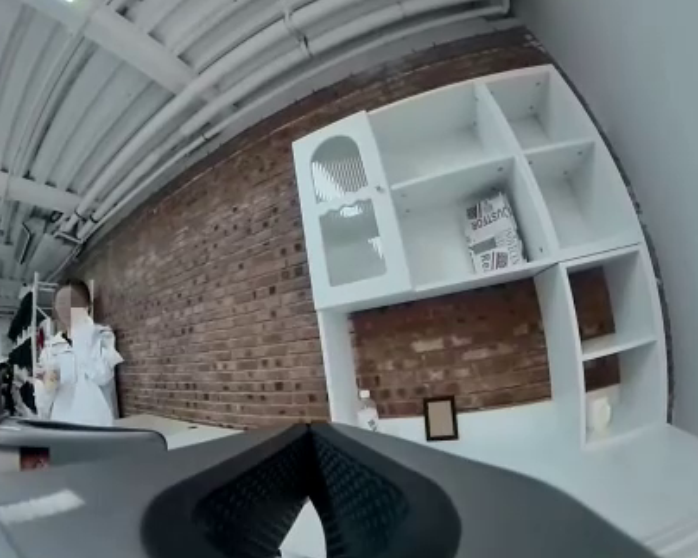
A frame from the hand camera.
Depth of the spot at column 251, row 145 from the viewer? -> 1.45 metres
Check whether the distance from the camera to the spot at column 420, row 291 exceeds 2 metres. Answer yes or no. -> No
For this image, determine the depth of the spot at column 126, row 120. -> 1.37 metres
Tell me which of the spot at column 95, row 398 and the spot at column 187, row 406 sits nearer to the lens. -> The spot at column 95, row 398
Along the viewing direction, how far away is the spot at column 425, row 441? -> 0.82 metres
